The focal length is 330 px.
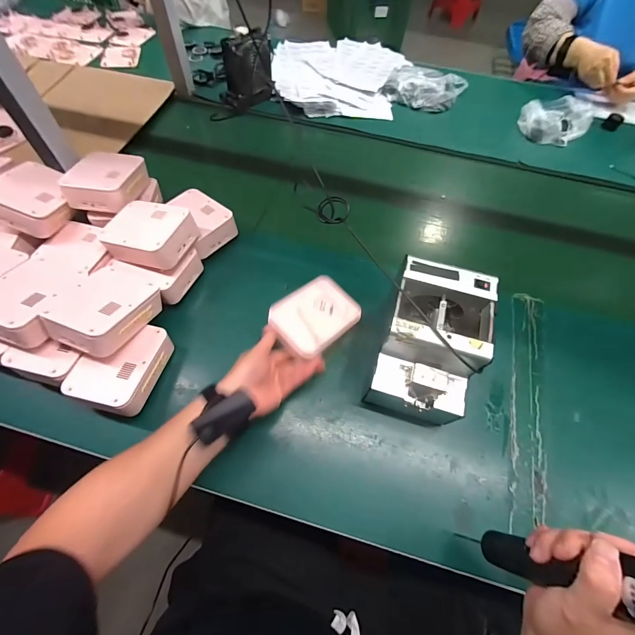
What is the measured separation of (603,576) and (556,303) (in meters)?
0.957

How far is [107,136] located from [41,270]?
51.8 cm

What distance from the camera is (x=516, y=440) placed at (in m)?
0.480

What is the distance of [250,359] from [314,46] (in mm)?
1081

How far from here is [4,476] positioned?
0.895 metres

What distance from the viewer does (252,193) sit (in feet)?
2.209

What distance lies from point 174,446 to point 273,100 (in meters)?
0.871

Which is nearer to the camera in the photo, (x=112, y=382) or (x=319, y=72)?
(x=112, y=382)

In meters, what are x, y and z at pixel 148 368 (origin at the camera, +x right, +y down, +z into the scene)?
(-0.242, 0.074, 0.471)

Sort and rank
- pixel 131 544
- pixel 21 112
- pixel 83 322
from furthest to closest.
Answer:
pixel 21 112 → pixel 83 322 → pixel 131 544

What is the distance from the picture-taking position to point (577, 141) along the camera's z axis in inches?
32.89

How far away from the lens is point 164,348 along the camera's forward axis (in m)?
0.497

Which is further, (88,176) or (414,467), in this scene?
(88,176)

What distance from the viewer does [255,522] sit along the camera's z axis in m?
0.563

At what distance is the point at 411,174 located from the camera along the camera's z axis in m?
0.863

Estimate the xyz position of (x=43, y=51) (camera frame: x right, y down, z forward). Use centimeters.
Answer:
(-77.7, -75.3, 93.1)

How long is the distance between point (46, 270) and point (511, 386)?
2.397ft

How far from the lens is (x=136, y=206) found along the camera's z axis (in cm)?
53.7

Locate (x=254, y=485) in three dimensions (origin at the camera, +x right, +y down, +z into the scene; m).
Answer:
(-0.088, 0.236, 0.461)

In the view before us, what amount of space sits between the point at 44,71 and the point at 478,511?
4.344 feet

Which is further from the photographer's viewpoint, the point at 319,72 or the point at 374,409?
the point at 319,72

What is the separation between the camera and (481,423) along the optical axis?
1.619 feet

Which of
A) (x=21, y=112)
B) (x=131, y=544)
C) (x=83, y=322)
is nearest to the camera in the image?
(x=131, y=544)
